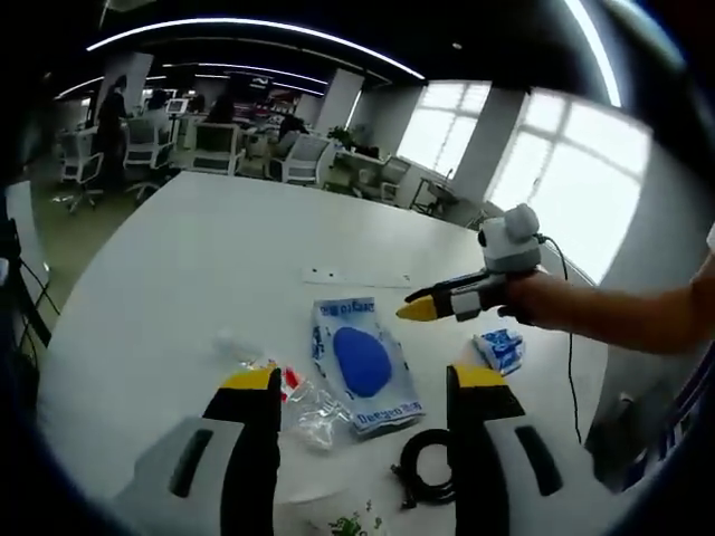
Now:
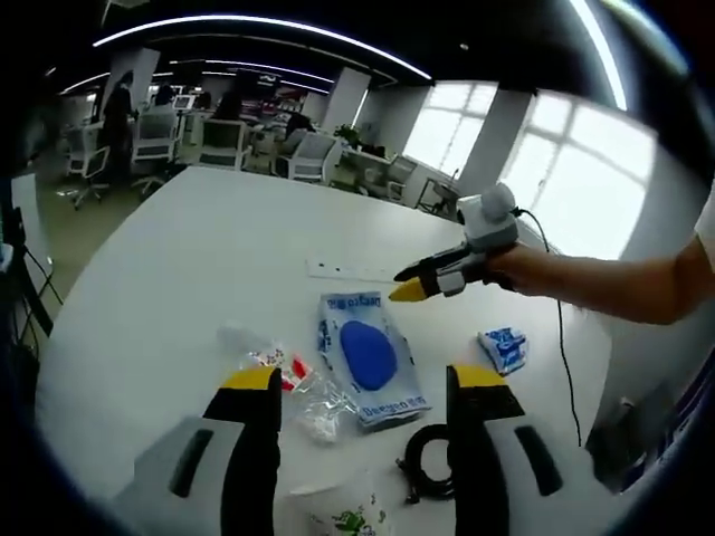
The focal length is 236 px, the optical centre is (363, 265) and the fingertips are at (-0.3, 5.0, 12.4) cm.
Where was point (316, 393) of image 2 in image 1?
[309, 402]
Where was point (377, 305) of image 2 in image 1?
[370, 310]
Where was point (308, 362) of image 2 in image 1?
[301, 371]
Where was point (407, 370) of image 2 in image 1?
[401, 375]
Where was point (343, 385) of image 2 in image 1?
[337, 393]
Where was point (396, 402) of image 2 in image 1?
[390, 408]
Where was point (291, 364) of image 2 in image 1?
[283, 374]
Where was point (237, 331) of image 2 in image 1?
[231, 339]
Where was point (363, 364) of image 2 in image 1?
[357, 371]
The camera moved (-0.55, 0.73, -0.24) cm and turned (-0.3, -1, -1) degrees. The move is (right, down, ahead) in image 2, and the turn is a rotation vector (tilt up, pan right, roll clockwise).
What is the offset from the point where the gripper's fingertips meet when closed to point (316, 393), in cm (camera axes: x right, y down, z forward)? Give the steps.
Same point in image 1: (309, 402)
Lens distortion: too large to triangulate
Estimated depth ≈ 19.3 cm
Right of the camera ≈ -4.4 cm
Down from the camera ≈ 11.9 cm
Offset = (right, down, depth) - fingertips = (-4.4, 11.9, 19.3) - (-0.3, 5.0, 12.4) = (-4.1, 6.9, 6.9) cm
Would closing now pinch that exact spot? no
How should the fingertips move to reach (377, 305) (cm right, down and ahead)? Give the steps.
Same point in image 1: (370, 310)
Lens distortion: small
With the camera's turn undone = (370, 310) rotated by (0.3, 1, 1) degrees = (373, 309)
Parallax in x = 373 - 377 = -4 px, too small to triangulate
Estimated depth ≈ 38.6 cm
Right of the camera = (x - centre x) × depth / focal length = (377 - 363) × 38.6 / 236 = 2.3 cm
Down from the camera = (y - centre y) × depth / focal length = (305 - 265) × 38.6 / 236 = 6.5 cm
Offset = (right, down, depth) - fingertips = (2.3, 6.5, 38.6) - (-0.3, 5.0, 12.4) = (2.6, 1.5, 26.2) cm
Would closing now pinch that exact spot? no
